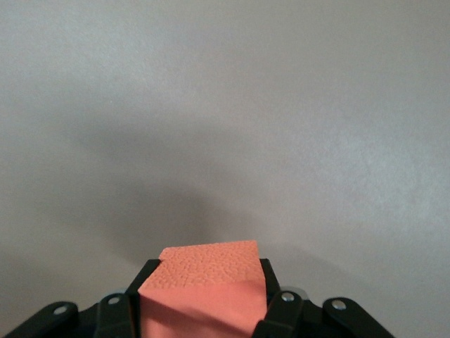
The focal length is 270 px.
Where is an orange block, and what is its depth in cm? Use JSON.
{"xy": [205, 291], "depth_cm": 12.8}
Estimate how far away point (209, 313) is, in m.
0.126
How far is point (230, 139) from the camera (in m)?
0.245
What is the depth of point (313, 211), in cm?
24.1
